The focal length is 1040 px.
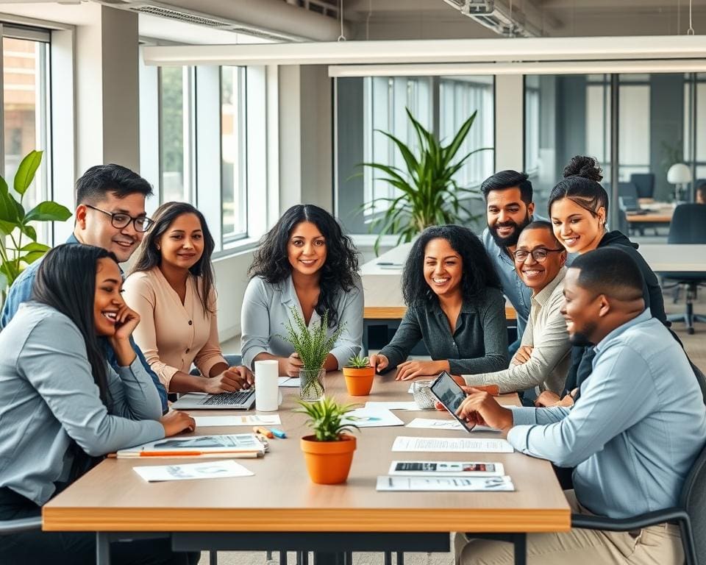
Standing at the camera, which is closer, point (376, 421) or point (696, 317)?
point (376, 421)

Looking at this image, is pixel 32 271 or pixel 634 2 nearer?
pixel 32 271

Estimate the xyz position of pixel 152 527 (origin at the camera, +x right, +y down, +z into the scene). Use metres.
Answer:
(-0.40, 0.49, 2.06)

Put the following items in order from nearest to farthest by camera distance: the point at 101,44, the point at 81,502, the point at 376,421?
the point at 81,502 → the point at 376,421 → the point at 101,44

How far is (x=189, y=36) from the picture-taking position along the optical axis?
7.97 metres

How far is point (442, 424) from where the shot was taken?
9.28ft

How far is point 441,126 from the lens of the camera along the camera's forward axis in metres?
10.5

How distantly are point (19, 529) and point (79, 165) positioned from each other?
13.1ft

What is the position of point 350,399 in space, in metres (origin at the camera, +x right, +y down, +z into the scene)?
(-0.01, 0.36, 3.19)

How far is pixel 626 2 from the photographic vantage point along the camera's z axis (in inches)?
388

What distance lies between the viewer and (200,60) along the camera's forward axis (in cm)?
546

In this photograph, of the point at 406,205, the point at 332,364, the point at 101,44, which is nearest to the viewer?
the point at 332,364

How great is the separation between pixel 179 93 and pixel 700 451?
6447 millimetres

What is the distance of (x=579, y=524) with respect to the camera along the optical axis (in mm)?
2281

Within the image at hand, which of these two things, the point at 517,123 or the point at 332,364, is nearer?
the point at 332,364

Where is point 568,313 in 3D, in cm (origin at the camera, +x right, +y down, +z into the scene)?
(51, 7, 244)

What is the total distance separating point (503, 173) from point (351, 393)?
4.81ft

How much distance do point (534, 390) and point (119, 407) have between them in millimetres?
1779

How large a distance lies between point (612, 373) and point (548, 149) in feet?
27.2

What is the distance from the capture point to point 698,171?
10.1m

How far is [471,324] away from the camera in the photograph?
12.1 feet

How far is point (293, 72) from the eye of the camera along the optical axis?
9.96 m

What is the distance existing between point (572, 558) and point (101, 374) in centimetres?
123
